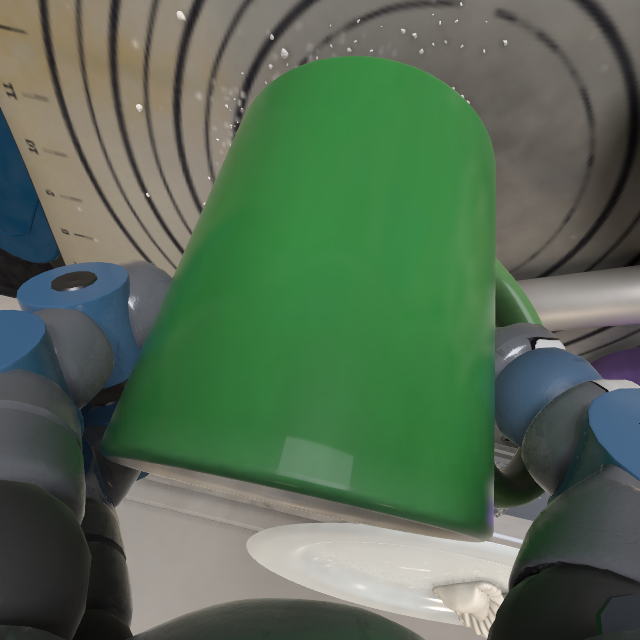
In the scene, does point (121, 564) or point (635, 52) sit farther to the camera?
point (635, 52)

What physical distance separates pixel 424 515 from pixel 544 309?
0.157 m

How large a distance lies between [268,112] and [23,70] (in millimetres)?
143

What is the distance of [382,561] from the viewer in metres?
0.371

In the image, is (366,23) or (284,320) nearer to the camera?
(284,320)

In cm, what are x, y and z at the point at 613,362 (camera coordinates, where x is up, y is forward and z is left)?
(-2.2, 22.2, -15.1)

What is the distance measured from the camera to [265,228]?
0.253 ft

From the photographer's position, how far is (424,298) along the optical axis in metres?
0.073

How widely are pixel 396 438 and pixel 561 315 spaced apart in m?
0.158

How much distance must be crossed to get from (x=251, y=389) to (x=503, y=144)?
0.485ft

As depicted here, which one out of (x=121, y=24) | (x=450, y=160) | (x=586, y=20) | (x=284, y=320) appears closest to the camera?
(x=284, y=320)

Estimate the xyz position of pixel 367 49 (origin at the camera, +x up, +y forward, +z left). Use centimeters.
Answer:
(9.2, 14.7, -1.6)

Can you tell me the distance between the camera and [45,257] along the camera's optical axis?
44.3 cm

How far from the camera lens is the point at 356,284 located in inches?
2.76

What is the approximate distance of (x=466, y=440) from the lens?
6.9cm

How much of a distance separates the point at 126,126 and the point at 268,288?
0.157 m

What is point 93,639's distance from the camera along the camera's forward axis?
6.2 cm

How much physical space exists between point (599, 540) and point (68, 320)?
91 millimetres

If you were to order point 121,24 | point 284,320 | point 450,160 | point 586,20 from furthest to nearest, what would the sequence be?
point 121,24 > point 586,20 > point 450,160 > point 284,320

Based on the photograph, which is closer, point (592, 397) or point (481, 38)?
point (592, 397)

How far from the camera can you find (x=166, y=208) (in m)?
0.215

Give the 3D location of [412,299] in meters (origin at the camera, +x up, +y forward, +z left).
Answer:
(0.003, 0.072, -0.015)

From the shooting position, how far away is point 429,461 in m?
0.063
